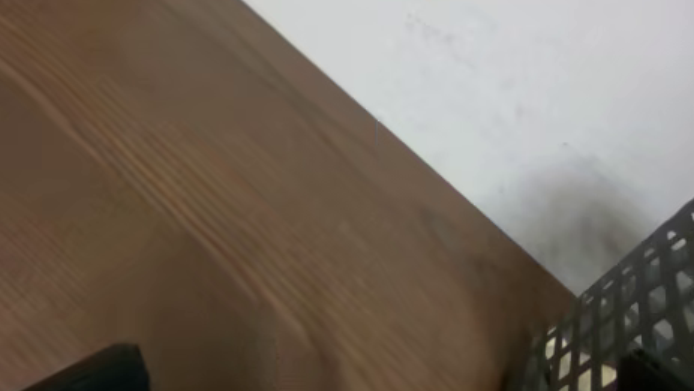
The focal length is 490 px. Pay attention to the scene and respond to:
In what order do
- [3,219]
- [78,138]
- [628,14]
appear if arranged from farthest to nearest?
1. [628,14]
2. [78,138]
3. [3,219]

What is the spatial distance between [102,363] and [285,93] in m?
0.523

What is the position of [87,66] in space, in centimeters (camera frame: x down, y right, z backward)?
(-11.4, -22.8, -44.5)

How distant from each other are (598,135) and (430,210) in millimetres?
217

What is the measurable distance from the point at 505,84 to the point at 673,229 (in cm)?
27.0

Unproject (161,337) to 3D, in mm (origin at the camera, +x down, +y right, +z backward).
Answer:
(92, -120, -322)

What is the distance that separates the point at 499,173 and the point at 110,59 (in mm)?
458

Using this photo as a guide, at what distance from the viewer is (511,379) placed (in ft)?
1.486

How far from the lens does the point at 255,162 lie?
47.8 centimetres

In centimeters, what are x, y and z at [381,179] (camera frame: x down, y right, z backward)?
(-1.9, 4.2, -57.7)

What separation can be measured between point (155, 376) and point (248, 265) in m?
0.113

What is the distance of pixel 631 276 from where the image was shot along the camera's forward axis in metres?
0.380

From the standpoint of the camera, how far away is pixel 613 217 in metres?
0.584

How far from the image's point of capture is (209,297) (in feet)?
1.178

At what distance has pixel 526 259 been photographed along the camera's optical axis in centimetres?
63.5

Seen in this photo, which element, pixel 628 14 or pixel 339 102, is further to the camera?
pixel 339 102

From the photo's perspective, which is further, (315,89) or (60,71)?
(315,89)

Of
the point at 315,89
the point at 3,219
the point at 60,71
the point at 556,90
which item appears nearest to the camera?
the point at 3,219

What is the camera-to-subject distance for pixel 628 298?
36.3 centimetres

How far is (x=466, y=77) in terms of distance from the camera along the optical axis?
592 millimetres

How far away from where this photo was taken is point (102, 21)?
1.624 feet

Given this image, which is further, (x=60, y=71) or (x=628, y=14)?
(x=628, y=14)

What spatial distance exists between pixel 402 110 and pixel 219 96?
0.801 feet
